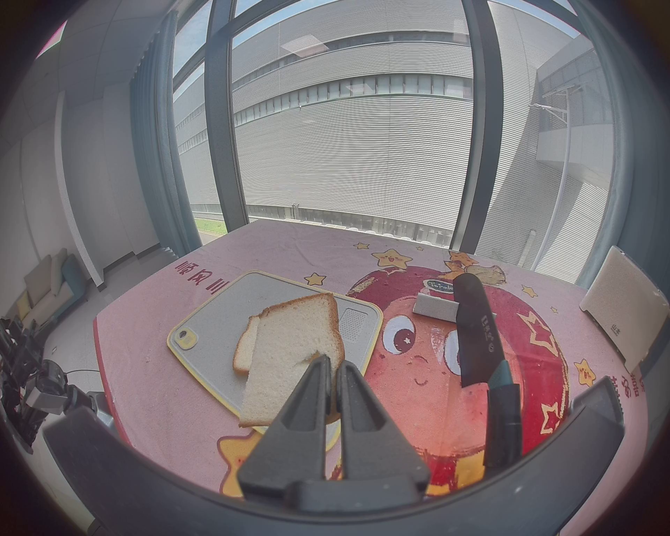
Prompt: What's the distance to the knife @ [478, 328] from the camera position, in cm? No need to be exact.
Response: 16 cm

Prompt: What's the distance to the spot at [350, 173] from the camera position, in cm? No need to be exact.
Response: 77 cm

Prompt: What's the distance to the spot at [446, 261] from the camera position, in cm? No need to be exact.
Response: 36 cm

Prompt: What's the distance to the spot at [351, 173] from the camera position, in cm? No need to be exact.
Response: 77 cm

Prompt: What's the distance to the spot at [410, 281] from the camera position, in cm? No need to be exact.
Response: 31 cm

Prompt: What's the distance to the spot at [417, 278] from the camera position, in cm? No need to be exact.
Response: 31 cm

